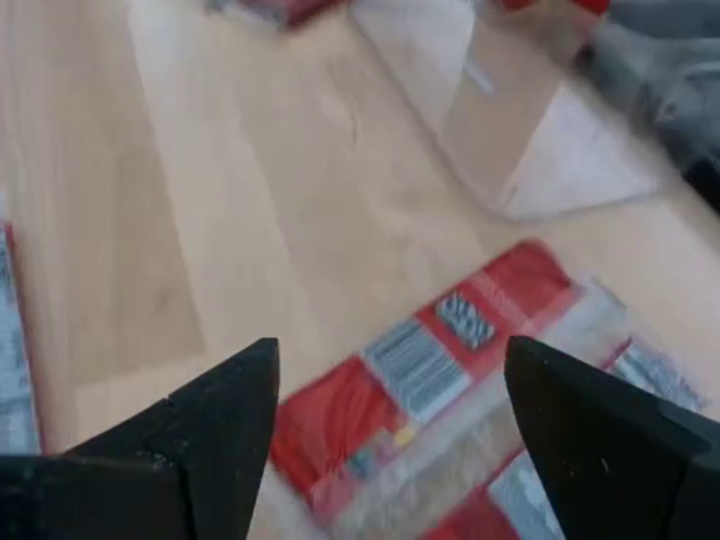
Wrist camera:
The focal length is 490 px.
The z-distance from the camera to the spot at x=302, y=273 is 21.3 cm.
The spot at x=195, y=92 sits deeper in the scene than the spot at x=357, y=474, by 11.2 cm.
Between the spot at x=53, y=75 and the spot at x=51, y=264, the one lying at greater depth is the spot at x=53, y=75.
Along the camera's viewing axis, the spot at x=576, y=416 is 7.9 cm out.
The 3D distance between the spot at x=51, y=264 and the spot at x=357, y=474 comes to 14.7 cm.
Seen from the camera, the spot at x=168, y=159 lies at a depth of 23.7 cm.
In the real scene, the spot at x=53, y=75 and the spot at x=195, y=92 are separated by 7.6 cm, point to point.
